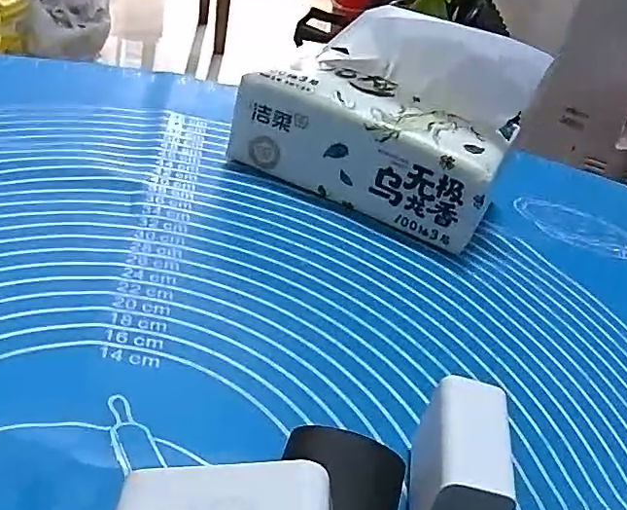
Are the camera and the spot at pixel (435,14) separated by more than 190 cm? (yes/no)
no

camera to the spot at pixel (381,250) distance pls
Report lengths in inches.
13.7 in

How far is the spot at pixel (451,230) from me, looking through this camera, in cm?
34.7 cm

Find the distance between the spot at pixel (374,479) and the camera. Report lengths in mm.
207 mm

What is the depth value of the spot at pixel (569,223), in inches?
17.1 in

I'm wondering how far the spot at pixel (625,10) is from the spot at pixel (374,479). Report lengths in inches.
49.6 in

